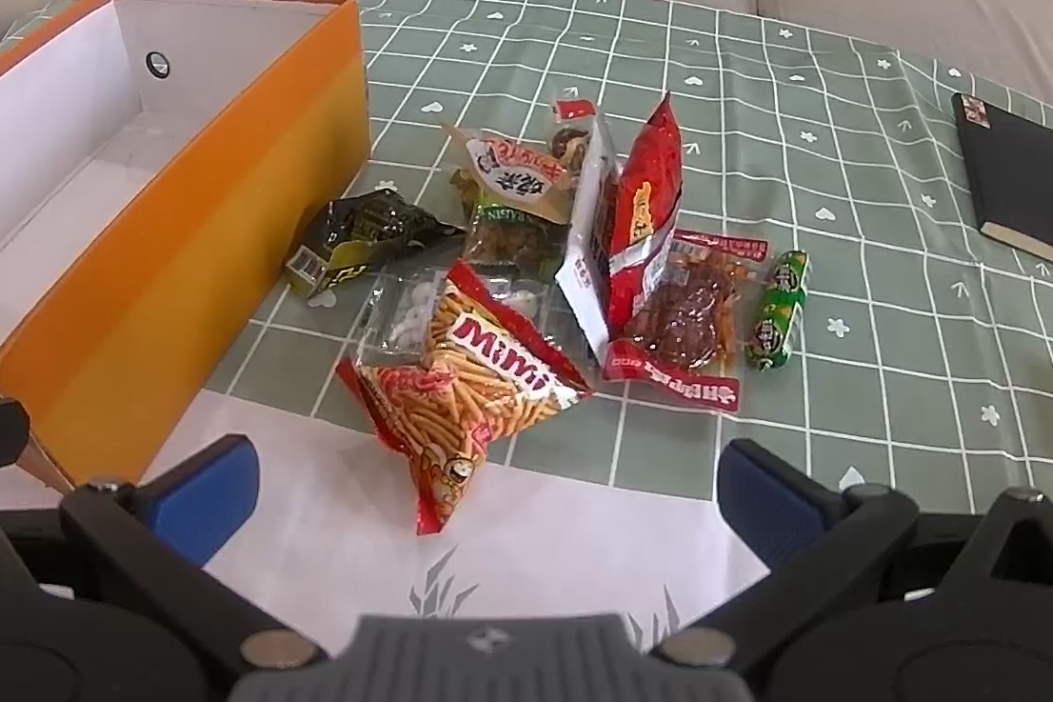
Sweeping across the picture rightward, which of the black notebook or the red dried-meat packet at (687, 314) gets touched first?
the red dried-meat packet
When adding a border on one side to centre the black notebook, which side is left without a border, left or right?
left
